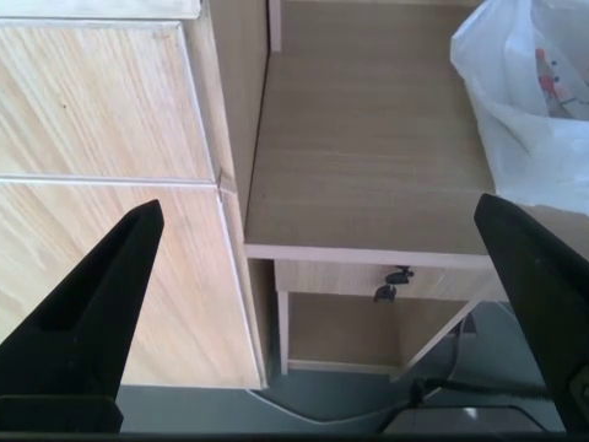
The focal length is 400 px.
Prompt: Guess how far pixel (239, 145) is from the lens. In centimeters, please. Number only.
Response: 34.9

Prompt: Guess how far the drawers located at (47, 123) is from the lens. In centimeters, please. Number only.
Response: 25.9

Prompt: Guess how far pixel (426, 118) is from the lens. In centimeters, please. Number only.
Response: 50.6

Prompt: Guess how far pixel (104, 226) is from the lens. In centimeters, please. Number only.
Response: 35.7

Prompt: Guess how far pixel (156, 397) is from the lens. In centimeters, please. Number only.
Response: 94.2

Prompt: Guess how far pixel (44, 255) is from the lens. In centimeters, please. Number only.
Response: 40.6

